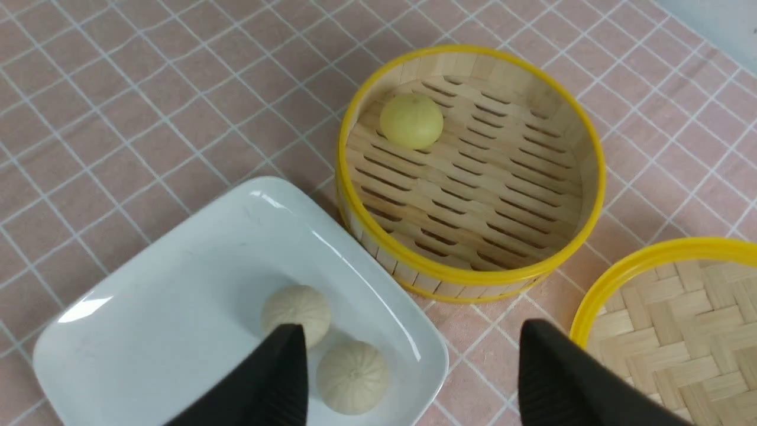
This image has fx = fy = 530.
what is distance between the basket seen at (471, 210) and the plate seen at (158, 332)
Answer in mm.

273 mm

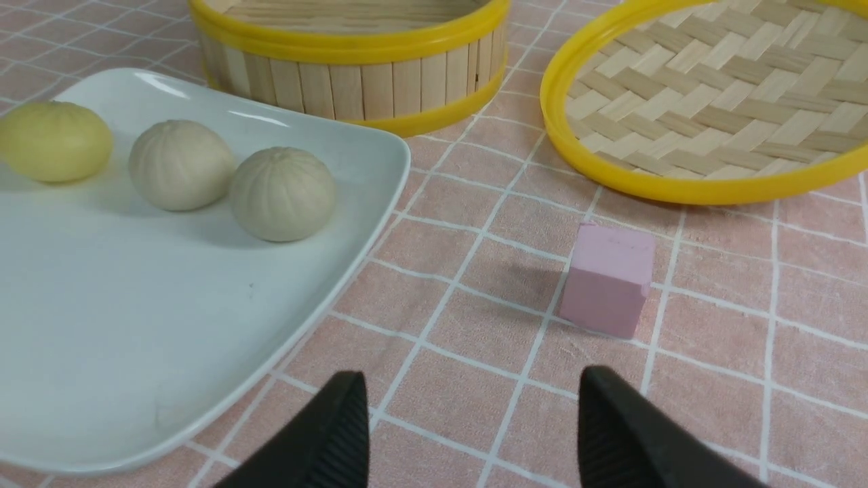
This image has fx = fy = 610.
what is distance between the pink cube seen at (607, 287) and the steamer basket seen at (390, 65)
Answer in mm.

194 mm

